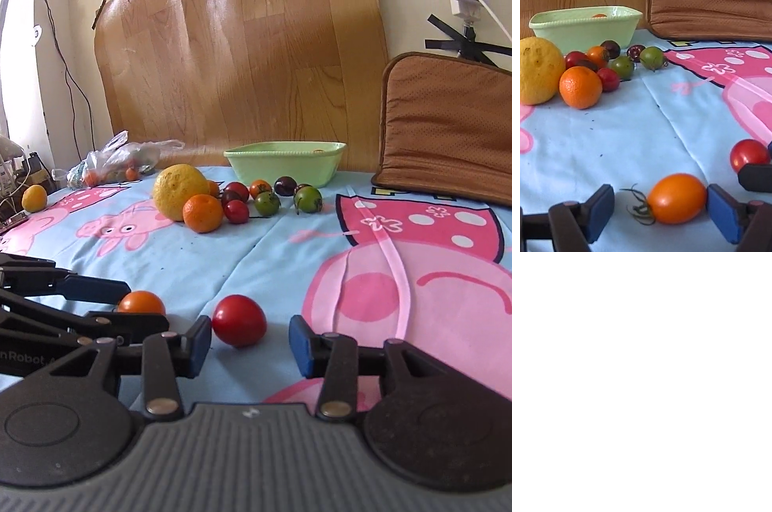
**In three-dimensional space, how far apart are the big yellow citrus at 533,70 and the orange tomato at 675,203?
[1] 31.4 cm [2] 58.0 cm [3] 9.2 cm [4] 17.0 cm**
4

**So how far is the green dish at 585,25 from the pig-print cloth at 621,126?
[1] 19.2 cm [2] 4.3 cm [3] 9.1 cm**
1

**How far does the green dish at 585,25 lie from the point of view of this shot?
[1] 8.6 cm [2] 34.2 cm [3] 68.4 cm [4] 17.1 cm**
2

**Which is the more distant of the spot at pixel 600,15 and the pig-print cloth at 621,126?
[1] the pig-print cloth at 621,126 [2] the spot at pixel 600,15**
2

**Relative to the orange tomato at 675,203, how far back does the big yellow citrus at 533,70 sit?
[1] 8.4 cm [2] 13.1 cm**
1

